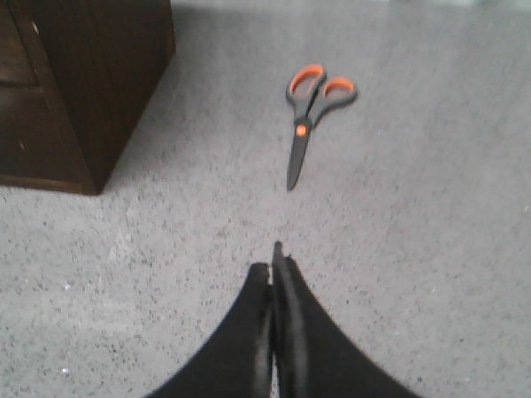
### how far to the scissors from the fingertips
about 39.0 cm

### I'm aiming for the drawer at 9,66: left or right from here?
left

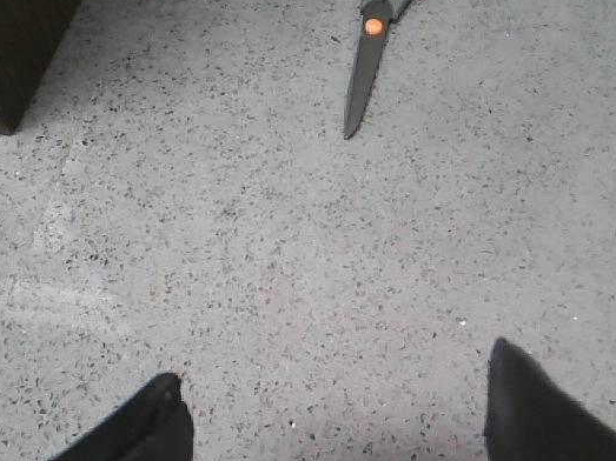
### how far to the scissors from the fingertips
about 29.1 cm

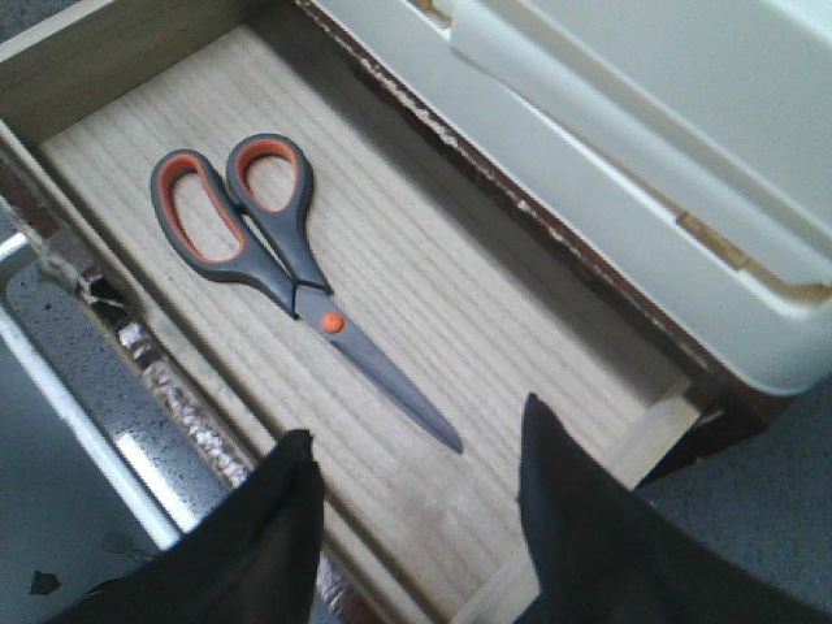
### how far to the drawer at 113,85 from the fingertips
about 29.3 cm

